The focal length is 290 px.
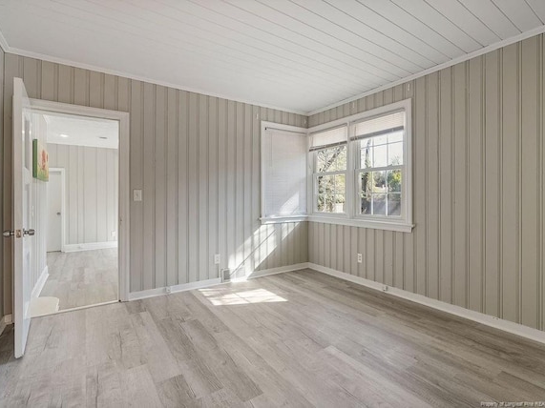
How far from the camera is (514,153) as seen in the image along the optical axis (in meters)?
2.44

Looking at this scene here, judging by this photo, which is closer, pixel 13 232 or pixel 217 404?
pixel 217 404

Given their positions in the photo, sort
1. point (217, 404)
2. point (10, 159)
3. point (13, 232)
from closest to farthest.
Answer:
1. point (217, 404)
2. point (13, 232)
3. point (10, 159)

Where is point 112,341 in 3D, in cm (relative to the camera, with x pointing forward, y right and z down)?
(240, -130, 112)

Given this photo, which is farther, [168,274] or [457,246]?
[168,274]

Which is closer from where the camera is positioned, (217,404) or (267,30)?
(217,404)

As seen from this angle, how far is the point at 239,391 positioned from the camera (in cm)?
177

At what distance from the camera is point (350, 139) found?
3970 millimetres

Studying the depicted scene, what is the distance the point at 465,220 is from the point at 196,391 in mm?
2702

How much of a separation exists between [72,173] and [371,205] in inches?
261

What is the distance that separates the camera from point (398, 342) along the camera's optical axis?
2317 millimetres

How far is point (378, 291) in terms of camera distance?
3540 millimetres

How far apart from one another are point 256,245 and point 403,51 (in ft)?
9.62

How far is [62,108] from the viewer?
291 cm

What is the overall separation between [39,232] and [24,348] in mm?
2299

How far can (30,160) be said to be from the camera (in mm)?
2731

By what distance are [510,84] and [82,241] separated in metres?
8.02

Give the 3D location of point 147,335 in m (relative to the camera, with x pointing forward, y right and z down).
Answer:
(2.50, -1.06, 1.11)

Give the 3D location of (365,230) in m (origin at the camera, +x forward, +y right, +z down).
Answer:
(3.76, 1.20, 0.34)

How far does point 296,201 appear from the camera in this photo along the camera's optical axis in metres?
4.67

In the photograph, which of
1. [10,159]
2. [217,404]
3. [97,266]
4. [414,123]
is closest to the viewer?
[217,404]

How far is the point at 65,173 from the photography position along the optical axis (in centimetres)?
671

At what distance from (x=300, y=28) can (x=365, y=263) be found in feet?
9.15
